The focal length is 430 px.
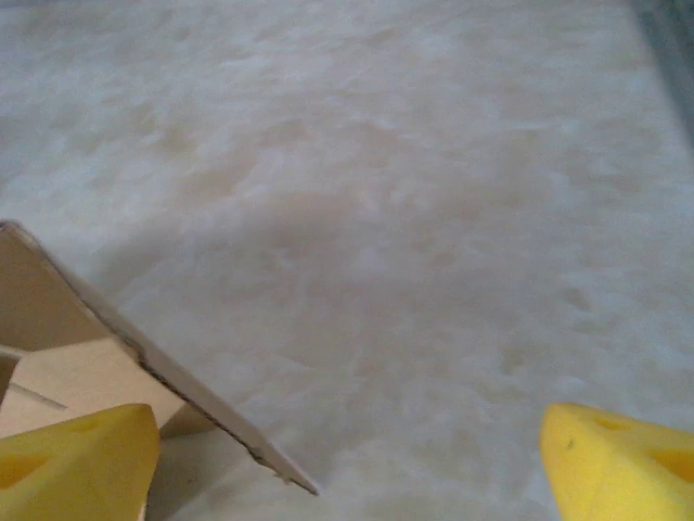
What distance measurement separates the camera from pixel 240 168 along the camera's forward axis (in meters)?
0.292

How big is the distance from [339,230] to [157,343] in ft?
0.397

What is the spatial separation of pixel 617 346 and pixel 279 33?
0.345 metres

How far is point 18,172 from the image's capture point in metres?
0.326

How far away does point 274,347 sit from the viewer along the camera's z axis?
22.4 centimetres

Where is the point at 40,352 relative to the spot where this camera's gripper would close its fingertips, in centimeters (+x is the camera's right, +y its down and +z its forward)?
(-9.2, -0.9, 3.3)

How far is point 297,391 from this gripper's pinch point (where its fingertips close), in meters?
0.123

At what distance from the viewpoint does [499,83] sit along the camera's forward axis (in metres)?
0.297

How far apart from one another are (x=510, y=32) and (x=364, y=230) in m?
0.207

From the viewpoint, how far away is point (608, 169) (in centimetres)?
24.9

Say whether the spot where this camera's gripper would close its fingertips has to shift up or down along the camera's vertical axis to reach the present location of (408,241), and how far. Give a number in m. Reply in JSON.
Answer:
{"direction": "up", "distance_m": 0.049}

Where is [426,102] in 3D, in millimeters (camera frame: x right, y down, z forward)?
(56, -114, 298)

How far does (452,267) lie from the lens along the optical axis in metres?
0.232

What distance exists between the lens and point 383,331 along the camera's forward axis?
220 millimetres

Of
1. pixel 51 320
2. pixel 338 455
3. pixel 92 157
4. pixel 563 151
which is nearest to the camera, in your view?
pixel 51 320

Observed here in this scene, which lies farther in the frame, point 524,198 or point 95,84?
point 95,84

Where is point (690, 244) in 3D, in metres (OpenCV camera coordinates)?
(0.178, -0.011, 0.219)

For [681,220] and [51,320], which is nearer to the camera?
[51,320]

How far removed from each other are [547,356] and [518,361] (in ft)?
0.044

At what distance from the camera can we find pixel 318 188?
274mm

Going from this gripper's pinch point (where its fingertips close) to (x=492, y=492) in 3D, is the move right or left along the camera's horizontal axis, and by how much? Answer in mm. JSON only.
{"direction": "right", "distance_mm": 61}

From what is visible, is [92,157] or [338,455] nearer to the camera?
[338,455]

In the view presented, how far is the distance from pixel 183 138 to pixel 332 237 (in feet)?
0.494

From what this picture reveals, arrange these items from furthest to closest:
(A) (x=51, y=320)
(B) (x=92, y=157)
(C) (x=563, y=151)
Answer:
(B) (x=92, y=157) → (C) (x=563, y=151) → (A) (x=51, y=320)

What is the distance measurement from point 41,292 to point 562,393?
0.661 feet

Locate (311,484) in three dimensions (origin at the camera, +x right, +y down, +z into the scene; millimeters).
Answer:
(-16, 98, 189)

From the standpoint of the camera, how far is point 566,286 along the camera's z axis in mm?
218
